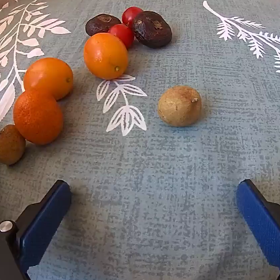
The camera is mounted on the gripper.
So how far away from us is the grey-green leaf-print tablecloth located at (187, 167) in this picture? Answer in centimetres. It's 11.9 cm away.
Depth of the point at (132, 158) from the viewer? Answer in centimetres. 12.7 cm or so.
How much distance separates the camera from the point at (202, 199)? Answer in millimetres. It's 108 mm away.
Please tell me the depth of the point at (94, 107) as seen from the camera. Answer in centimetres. It's 15.4 cm away.
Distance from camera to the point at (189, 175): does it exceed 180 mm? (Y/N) N
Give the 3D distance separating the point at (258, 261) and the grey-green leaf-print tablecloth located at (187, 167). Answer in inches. Somewhere around 2.8 in.
